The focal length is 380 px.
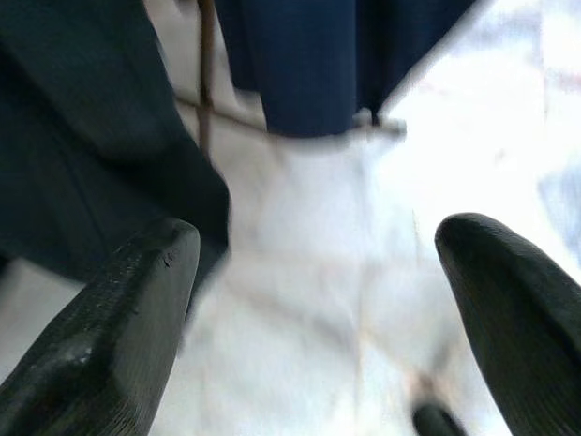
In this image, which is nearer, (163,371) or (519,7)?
(163,371)

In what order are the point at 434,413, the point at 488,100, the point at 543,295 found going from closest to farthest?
the point at 543,295 < the point at 434,413 < the point at 488,100

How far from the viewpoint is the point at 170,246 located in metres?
0.081

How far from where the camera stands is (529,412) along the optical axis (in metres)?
0.066

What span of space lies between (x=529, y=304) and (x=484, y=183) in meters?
0.778

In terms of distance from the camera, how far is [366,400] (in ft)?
2.202

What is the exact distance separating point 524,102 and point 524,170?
15.4 centimetres

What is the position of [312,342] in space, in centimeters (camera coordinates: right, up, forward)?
(4.2, -23.4, 71.8)

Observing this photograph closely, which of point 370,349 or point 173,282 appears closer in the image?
point 173,282

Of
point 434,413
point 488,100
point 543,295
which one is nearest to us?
point 543,295

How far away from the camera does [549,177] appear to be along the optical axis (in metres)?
0.736

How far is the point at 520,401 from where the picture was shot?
0.223 feet

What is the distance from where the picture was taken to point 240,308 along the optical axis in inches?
30.24

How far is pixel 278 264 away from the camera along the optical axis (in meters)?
0.781

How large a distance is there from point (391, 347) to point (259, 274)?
290 mm

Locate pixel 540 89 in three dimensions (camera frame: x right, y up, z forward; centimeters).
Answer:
(52.6, 27.1, 78.9)

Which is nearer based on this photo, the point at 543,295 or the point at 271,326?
the point at 543,295

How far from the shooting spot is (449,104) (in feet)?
2.666

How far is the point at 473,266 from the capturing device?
8.2 cm

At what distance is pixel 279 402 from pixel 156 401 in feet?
2.269

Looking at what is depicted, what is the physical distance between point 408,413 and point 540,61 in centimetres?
76.6

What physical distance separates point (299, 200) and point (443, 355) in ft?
1.325

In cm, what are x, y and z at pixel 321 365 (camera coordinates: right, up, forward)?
(5.8, -27.1, 70.3)
